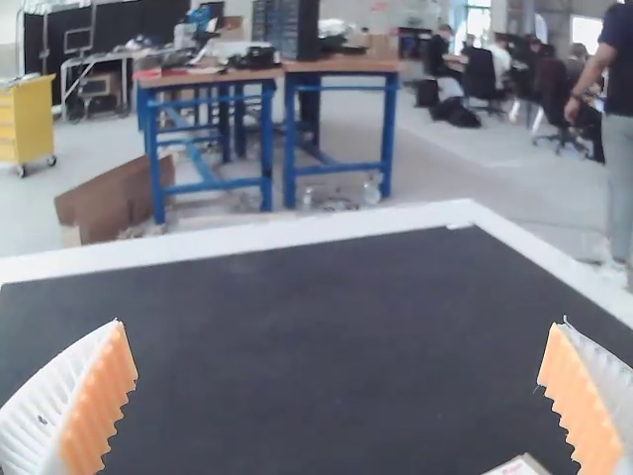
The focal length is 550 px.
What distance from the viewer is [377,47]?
3.070m

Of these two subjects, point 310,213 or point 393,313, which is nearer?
point 393,313

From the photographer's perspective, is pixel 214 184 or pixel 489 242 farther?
pixel 214 184

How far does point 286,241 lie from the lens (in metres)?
1.028

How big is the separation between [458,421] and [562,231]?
290.4 centimetres

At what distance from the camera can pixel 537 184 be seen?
408.4cm

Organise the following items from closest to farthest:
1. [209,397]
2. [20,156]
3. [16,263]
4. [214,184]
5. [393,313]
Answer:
[209,397] → [393,313] → [16,263] → [214,184] → [20,156]

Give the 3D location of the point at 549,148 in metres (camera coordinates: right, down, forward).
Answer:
(2.219, -1.050, 5.362)

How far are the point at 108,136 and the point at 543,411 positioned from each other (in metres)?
5.247

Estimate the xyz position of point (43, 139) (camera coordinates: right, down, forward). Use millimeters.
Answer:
(-2497, -909, 3843)

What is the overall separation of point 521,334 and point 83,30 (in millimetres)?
6818

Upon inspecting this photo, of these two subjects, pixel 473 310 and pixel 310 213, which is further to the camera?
pixel 310 213

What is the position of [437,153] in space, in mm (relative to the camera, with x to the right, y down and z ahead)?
(859, -833, 4750)

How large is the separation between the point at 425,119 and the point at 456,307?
5794mm

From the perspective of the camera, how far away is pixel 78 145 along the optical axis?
15.225ft

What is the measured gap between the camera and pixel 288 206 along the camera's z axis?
3.079 m

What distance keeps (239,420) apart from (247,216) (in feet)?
8.032

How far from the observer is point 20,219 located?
2.924 m

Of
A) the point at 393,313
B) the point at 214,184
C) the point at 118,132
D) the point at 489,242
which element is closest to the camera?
the point at 393,313

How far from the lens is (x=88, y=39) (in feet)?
19.163

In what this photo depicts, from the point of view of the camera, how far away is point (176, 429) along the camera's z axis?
0.544 meters

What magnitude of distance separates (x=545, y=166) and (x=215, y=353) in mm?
4518

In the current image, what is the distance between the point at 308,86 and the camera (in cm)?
291.2
